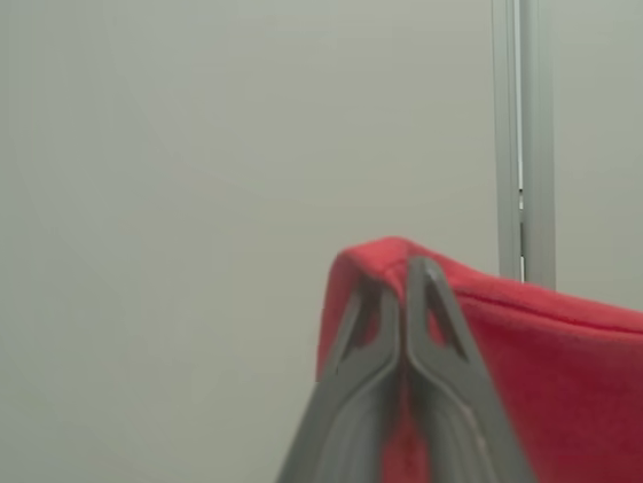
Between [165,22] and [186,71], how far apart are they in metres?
0.053

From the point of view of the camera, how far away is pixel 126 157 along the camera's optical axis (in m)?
0.590

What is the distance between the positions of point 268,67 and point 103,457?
1.388 feet

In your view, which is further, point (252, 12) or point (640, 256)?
point (640, 256)

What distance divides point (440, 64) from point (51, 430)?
1.787 ft

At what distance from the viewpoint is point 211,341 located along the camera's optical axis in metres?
0.612

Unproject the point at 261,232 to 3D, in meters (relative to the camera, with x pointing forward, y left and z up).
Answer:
(0.610, 0.061, 0.009)

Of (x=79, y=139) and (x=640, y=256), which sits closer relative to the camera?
(x=79, y=139)

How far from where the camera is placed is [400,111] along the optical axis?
614mm

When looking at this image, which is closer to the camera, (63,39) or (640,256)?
(63,39)

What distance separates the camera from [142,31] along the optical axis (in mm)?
582

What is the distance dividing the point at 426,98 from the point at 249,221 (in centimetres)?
23.5

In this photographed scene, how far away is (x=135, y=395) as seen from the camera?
0.609 metres

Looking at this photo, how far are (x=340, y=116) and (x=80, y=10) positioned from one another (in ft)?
0.897

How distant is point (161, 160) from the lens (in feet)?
1.950

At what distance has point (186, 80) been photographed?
590 mm

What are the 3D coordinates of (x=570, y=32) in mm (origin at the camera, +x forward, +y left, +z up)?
(629, -296, 249)

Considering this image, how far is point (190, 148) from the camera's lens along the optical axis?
596mm

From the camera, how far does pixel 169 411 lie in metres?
0.613

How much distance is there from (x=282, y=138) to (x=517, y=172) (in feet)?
0.890

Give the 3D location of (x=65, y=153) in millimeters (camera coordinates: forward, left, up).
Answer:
(584, 245, 86)
